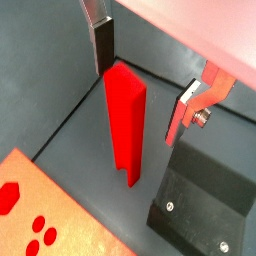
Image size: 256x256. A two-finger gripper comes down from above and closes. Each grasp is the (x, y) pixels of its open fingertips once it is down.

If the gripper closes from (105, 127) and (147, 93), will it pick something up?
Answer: Yes

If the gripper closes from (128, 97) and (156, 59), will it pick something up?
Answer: No

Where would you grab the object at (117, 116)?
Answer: [[85, 104], [164, 109]]

